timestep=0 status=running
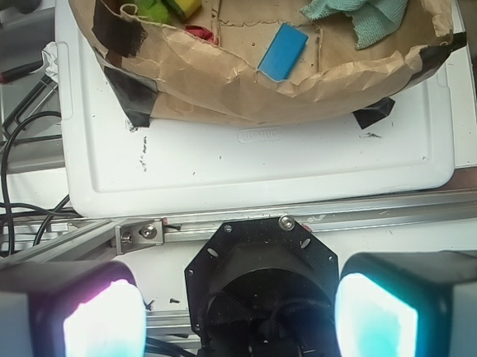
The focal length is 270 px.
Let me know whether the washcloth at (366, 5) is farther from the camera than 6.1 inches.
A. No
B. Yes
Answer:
B
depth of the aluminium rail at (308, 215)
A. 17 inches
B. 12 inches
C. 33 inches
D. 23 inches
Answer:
B
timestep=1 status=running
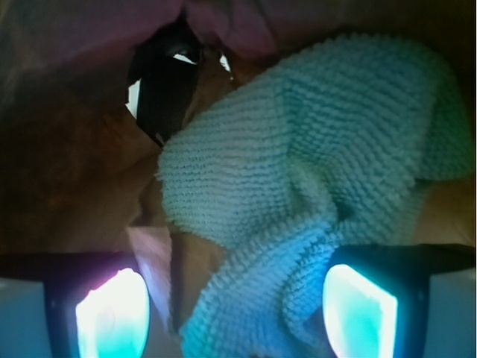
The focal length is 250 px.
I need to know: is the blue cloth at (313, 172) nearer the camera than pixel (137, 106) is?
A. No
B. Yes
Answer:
B
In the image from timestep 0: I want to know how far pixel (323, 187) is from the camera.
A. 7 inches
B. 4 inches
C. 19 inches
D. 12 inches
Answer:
D
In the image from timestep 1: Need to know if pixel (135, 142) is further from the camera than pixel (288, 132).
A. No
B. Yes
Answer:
B
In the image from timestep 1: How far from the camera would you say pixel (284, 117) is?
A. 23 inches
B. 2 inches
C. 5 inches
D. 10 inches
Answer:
B
